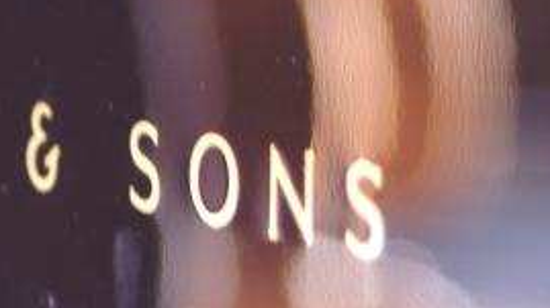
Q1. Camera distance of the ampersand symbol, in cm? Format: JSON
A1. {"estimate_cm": 91.3}

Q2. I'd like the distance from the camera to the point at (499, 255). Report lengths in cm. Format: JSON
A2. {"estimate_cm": 78.6}

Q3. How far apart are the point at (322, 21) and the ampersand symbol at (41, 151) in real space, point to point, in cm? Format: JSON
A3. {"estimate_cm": 10.7}

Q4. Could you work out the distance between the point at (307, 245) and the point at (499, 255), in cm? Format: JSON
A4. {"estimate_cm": 5.2}

